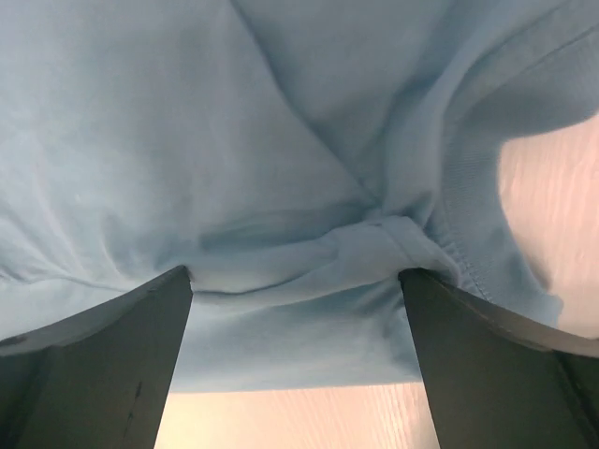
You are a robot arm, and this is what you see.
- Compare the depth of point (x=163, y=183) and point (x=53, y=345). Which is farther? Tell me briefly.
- Point (x=163, y=183), it's more distant.
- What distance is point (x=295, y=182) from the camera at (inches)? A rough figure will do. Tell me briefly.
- I'd estimate 5 in.
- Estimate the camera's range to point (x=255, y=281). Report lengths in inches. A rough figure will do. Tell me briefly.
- I'd say 6 in.
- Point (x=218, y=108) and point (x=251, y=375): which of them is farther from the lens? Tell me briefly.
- The farther one is point (x=251, y=375).
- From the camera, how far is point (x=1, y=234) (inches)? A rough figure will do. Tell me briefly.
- Maybe 7 in.
